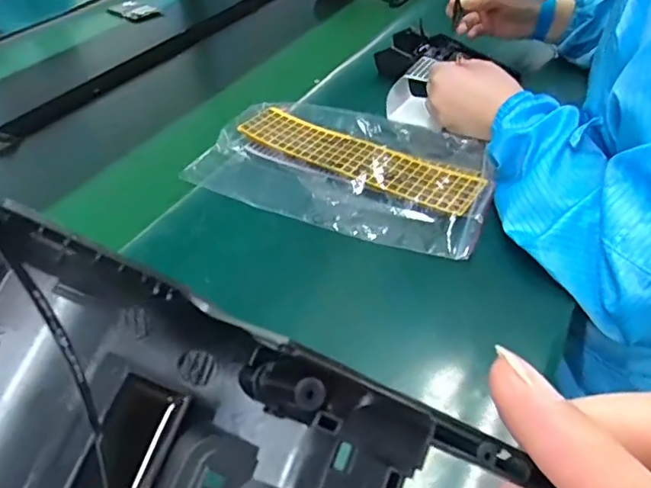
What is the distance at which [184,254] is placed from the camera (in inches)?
18.94

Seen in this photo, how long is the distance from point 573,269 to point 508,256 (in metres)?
0.05

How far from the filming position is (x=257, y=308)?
0.45 m

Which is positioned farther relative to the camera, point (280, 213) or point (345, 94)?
point (345, 94)

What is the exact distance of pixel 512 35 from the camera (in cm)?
76.1

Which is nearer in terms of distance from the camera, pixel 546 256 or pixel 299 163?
pixel 546 256

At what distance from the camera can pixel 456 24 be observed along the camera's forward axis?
73.5 centimetres

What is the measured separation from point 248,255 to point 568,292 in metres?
0.26

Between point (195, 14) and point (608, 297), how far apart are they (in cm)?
125.3

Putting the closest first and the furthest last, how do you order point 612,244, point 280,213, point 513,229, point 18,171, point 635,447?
point 635,447 < point 612,244 < point 513,229 < point 280,213 < point 18,171

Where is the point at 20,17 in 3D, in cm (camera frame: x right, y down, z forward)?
(-76.3, -56.7, 138.1)

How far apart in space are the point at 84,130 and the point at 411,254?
1.729 feet

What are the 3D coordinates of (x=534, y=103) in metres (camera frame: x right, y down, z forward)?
(0.187, -0.126, 0.495)

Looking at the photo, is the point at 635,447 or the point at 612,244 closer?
the point at 635,447

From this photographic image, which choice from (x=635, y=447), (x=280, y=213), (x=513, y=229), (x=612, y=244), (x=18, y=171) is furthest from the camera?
(x=18, y=171)

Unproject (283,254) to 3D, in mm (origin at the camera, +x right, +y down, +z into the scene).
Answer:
(-37, 9, 487)

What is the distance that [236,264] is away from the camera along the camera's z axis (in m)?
0.48

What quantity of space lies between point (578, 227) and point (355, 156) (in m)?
0.22

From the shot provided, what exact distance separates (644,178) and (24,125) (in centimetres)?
68.5

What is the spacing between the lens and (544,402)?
0.323 feet

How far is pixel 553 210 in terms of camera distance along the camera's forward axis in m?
0.44

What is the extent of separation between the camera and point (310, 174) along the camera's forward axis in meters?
0.56

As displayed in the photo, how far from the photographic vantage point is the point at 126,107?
0.81 m
